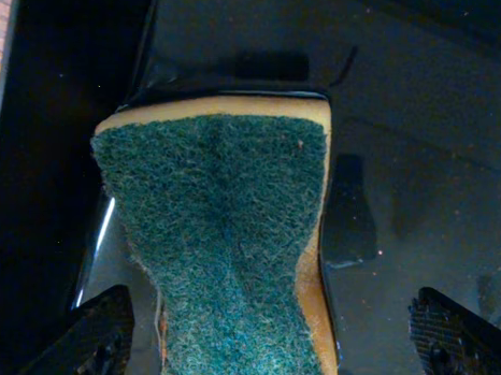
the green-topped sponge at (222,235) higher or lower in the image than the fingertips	higher
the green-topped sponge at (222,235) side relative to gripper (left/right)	left
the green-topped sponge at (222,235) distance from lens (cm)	8.5
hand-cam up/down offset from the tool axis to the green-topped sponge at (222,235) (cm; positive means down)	-2.3
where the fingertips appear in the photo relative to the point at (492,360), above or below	above
